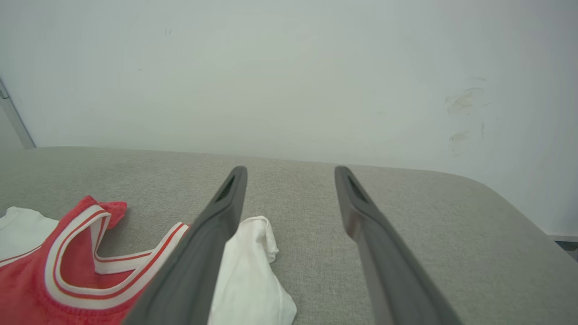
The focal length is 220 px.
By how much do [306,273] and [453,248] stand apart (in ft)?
0.601

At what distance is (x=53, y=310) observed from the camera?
5.93 inches

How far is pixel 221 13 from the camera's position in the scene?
1.663ft

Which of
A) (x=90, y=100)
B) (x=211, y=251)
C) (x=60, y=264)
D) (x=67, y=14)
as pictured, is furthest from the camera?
(x=90, y=100)

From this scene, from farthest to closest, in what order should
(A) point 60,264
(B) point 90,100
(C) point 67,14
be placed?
(B) point 90,100 > (C) point 67,14 > (A) point 60,264

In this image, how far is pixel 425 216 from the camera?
1.007ft

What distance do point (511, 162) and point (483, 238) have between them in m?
0.476

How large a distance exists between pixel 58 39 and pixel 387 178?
0.922 meters

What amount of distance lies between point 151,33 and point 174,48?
6.8 cm

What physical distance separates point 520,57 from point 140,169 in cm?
84.4

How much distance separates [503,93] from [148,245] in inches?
30.36

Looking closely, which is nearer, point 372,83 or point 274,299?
point 274,299

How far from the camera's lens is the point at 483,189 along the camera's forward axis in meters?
0.399

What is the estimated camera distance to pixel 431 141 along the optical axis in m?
0.577

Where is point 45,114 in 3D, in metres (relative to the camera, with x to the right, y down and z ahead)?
(-0.807, -0.151, 0.690)

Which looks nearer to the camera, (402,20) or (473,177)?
(402,20)

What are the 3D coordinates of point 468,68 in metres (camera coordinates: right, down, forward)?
(0.420, -0.213, 0.494)

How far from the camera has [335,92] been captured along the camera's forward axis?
0.553 meters

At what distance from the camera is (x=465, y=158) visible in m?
0.585

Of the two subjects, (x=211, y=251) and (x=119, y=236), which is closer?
(x=211, y=251)

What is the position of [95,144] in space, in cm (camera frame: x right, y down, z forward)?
(-64.3, -5.4, 71.5)

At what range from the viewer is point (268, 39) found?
0.519 m

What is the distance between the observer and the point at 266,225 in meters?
0.231
